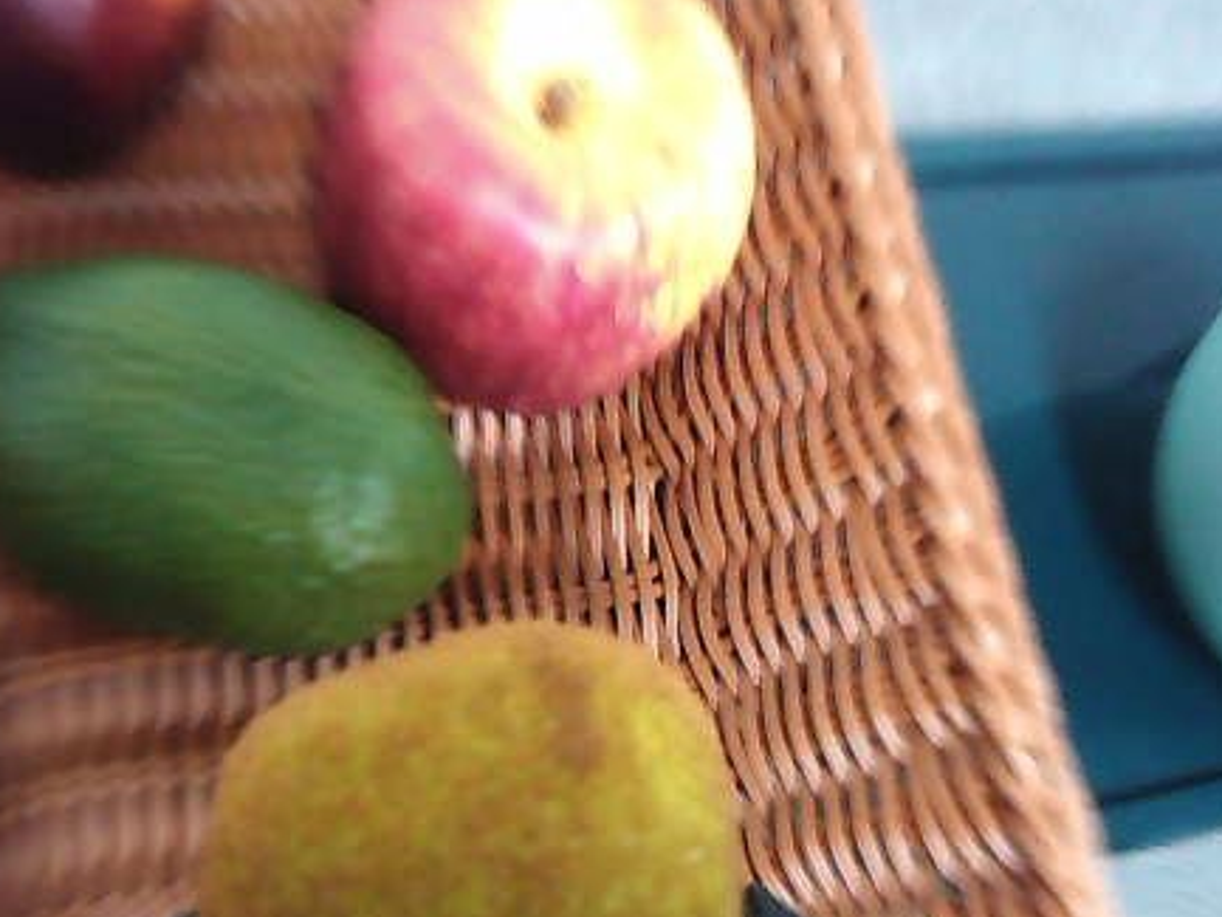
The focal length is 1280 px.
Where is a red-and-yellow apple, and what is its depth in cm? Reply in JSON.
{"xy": [540, 167], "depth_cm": 18.3}
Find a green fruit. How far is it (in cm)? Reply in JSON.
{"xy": [198, 452], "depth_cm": 18.1}
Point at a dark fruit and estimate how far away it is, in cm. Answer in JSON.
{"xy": [21, 32], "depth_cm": 19.2}
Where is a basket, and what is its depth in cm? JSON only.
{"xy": [898, 653], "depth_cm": 20.1}
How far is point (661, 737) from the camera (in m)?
0.104
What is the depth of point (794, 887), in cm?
21.8
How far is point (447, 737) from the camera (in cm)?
10.2
